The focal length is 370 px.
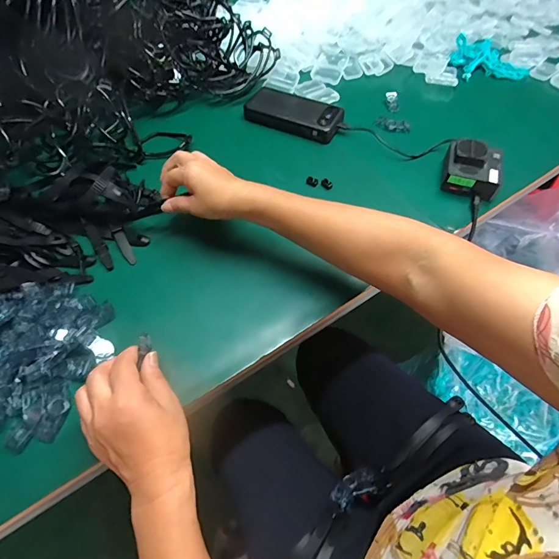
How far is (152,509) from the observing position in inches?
10.80

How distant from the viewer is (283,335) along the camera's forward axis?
403 millimetres

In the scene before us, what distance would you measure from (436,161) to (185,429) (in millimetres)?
496

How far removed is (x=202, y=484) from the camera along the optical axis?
48.5 cm

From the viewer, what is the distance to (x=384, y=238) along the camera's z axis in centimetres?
34.3

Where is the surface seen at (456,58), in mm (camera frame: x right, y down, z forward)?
(355, -441, 731)

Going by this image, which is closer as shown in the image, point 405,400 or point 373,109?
point 405,400

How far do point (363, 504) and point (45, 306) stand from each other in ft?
1.448

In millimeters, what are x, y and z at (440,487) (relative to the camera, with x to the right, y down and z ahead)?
(178, 230, 403)

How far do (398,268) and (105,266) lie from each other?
0.347 m

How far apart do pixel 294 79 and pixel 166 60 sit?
9.01 inches

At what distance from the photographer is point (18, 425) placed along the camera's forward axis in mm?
347

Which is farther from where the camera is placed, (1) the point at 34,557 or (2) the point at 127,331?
(1) the point at 34,557

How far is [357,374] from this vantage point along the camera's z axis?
56.6 centimetres

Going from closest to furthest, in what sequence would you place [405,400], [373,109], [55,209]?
[55,209]
[405,400]
[373,109]

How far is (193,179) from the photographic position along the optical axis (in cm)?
40.8

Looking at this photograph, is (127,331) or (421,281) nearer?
(421,281)

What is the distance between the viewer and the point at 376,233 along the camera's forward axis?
346mm

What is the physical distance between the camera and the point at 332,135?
58.5cm

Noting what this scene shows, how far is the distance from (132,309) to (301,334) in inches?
7.74

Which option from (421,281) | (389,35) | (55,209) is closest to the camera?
(421,281)

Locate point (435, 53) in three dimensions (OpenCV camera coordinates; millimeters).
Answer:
(317, -460, 742)

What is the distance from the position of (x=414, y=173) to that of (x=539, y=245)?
0.889 metres
